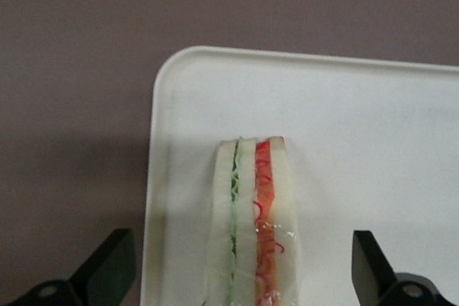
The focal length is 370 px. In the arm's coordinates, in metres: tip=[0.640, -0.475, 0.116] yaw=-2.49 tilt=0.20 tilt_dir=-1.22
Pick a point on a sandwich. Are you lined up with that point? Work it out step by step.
Sandwich: pixel (257, 255)
Spot straight below the gripper: (247, 206)
Error right in the picture ≈ 0.005 m
Error up in the picture ≈ -0.023 m
Picture right, in the arm's axes = (cos(yaw), sin(yaw)) = (cos(-2.49), sin(-2.49)) = (-0.795, -0.606)
Picture up, in the arm's axes = (-sin(yaw), cos(yaw)) = (0.606, -0.795)
Move = error right × picture right + error up × picture up = 0.005 × (-0.795, -0.606) + (-0.023) × (0.606, -0.795) = (-0.018, 0.015) m
Goal = tip + move = (0.640, -0.475) + (-0.018, 0.015) = (0.622, -0.460) m
Length of the move = √((-0.018)² + 0.015²) = 0.023 m
Lined up (within 0.02 m)? 0.023 ≥ 0.02, so no
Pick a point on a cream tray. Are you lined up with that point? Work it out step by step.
Cream tray: pixel (424, 150)
Spot straight below the gripper: (247, 206)
Error right in the picture ≈ 0.135 m
Error up in the picture ≈ 0.028 m
Picture right, in the arm's axes = (cos(yaw), sin(yaw)) = (cos(-2.49), sin(-2.49)) = (-0.795, -0.606)
Picture up, in the arm's axes = (-sin(yaw), cos(yaw)) = (0.606, -0.795)
Move = error right × picture right + error up × picture up = 0.135 × (-0.795, -0.606) + 0.028 × (0.606, -0.795) = (-0.090, -0.104) m
Goal = tip + move = (0.640, -0.475) + (-0.090, -0.104) = (0.550, -0.579) m
Length of the move = √((-0.090)² + (-0.104)²) = 0.138 m
Lined up (within 0.02 m)? 0.138 ≥ 0.02, so no
